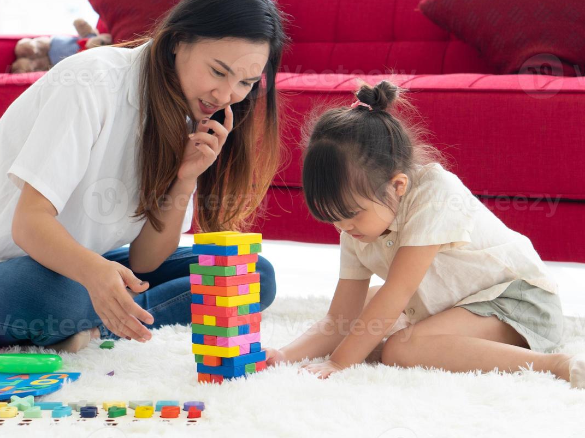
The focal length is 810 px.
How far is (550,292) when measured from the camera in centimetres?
128

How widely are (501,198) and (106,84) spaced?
878mm

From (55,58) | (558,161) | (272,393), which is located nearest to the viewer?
(272,393)

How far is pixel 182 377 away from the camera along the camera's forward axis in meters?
1.12

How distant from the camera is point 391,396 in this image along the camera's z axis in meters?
0.99

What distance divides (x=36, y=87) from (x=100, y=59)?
0.48ft

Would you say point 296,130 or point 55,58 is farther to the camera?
point 55,58

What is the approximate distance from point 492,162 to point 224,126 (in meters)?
0.62

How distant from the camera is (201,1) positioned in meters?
1.22

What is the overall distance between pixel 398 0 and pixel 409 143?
4.55 ft

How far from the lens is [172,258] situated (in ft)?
5.13

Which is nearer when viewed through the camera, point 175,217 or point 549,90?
point 175,217

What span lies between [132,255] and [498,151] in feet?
2.54

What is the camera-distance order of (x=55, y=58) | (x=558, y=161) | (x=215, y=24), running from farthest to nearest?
(x=55, y=58) > (x=558, y=161) > (x=215, y=24)

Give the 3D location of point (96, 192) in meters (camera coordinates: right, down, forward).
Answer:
(-0.31, -0.04, 1.28)

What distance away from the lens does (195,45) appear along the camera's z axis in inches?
47.9

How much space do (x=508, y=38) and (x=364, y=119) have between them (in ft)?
3.67

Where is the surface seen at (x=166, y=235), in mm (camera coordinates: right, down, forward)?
(-217, 28, 1390)

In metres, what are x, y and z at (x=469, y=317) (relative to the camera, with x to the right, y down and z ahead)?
(0.27, 0.15, 1.24)

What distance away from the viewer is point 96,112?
121 centimetres

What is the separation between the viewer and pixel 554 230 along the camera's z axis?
1.67 m

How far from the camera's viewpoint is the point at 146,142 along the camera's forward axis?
1280 millimetres

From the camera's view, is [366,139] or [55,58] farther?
[55,58]
